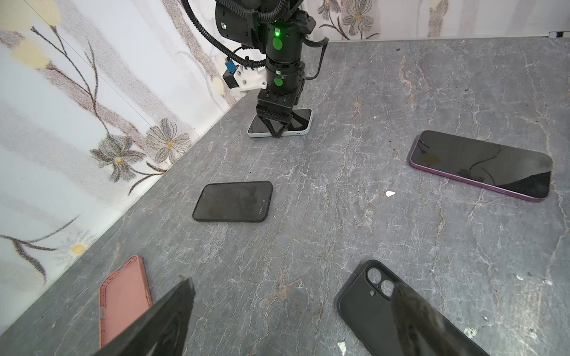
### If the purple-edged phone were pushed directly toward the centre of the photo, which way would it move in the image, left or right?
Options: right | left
left

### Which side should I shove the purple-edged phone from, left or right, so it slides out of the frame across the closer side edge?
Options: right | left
left

